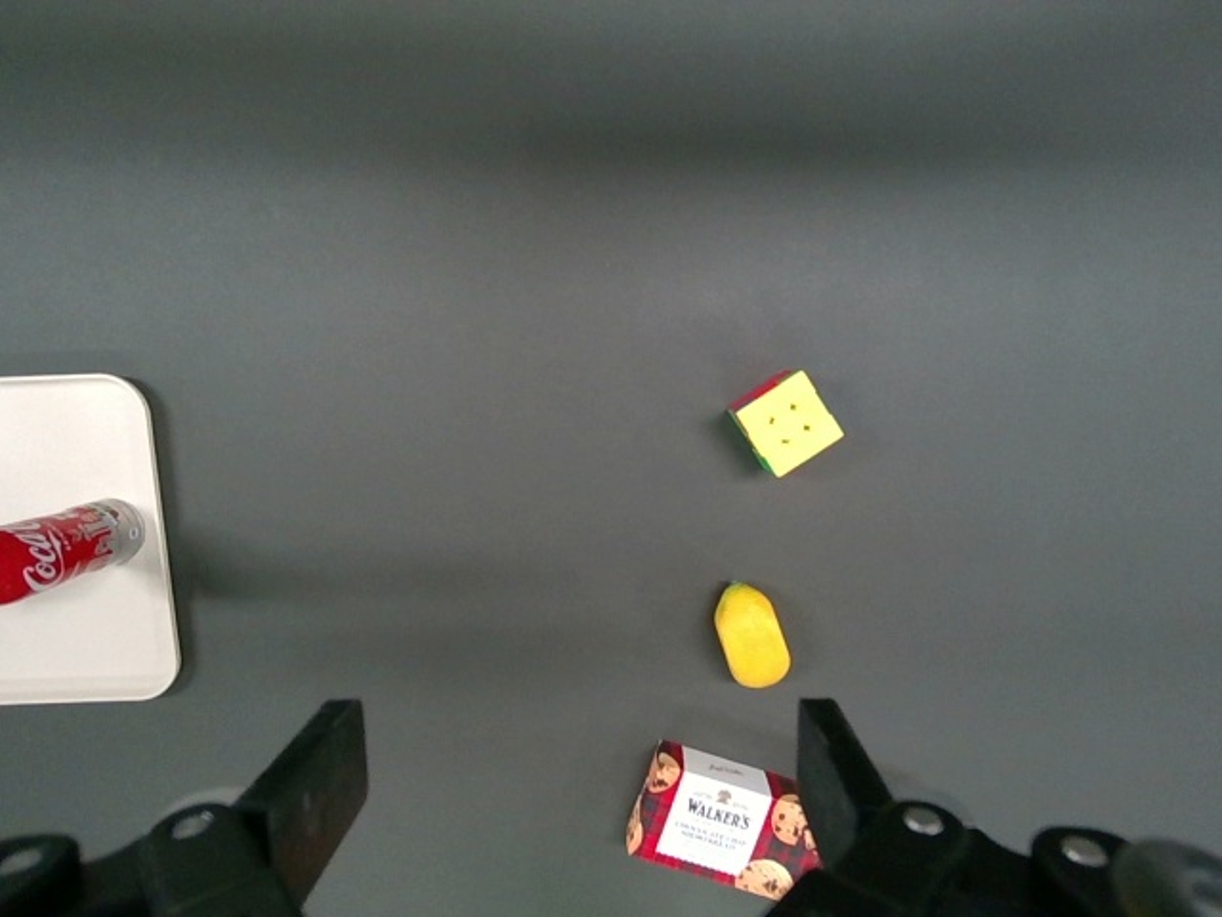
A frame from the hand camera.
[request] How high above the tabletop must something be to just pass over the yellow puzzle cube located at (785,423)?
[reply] 2.2 inches
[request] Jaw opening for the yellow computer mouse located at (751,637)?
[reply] 1.9 inches
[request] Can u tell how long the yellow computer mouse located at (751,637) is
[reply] 3.2 inches
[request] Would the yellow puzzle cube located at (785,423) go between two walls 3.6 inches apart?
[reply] yep
